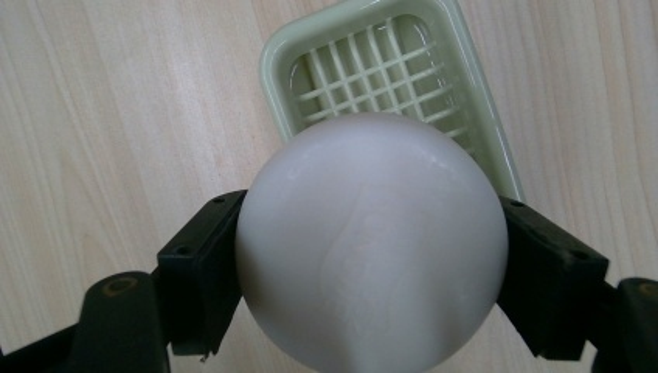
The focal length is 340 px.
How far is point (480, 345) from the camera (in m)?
0.179
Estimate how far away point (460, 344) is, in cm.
7.4
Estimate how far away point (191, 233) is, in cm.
7.2
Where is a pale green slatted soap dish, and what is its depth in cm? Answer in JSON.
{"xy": [373, 56], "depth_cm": 15.4}
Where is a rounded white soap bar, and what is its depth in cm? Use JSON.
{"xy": [371, 249], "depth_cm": 6.9}
